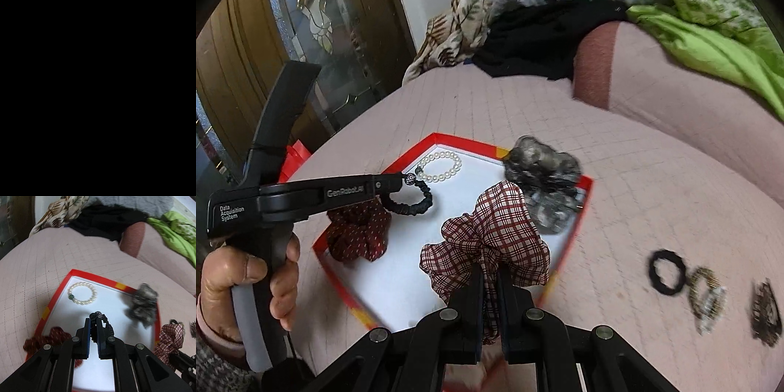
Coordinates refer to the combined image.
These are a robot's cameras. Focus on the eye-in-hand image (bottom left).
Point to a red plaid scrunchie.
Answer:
[170,340]

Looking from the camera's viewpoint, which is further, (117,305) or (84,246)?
(84,246)

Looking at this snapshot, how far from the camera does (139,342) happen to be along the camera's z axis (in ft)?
0.60

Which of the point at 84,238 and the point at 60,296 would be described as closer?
the point at 60,296

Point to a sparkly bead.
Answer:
(98, 313)

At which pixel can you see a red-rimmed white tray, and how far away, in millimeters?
[58, 292], 188 millimeters

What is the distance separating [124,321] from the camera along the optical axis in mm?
205

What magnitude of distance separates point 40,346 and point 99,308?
0.14 meters

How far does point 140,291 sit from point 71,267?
8.34 inches

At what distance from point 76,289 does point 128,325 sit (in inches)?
5.95

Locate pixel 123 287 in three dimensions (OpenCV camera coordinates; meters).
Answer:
(0.069, -0.017, 0.244)

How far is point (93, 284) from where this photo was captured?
0.24m

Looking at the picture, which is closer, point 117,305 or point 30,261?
point 117,305

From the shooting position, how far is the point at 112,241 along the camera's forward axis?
1.514ft

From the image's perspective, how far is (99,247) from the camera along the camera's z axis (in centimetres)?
37.7

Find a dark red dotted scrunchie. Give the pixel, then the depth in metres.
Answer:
(52,339), 0.116 metres

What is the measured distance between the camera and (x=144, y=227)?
36.7cm

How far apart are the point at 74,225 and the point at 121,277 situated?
445mm

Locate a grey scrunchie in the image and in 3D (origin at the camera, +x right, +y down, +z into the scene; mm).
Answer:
[143, 304], at (106, 24, 197)

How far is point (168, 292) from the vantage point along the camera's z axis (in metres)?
0.34

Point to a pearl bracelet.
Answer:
[82,293]

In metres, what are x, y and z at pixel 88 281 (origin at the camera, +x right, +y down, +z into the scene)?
(-0.025, -0.034, 0.244)

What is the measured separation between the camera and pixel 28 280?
0.692ft
